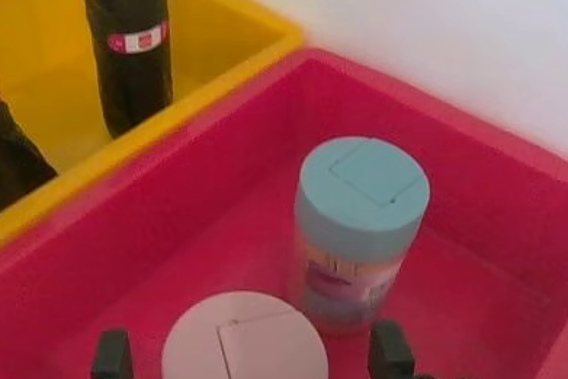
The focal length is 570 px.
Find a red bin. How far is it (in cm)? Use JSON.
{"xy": [546, 244], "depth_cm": 25.8}
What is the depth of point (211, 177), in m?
0.279
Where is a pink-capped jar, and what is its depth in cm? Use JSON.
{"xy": [244, 375], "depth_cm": 16.4}
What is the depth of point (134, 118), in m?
0.324
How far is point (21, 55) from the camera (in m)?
0.368
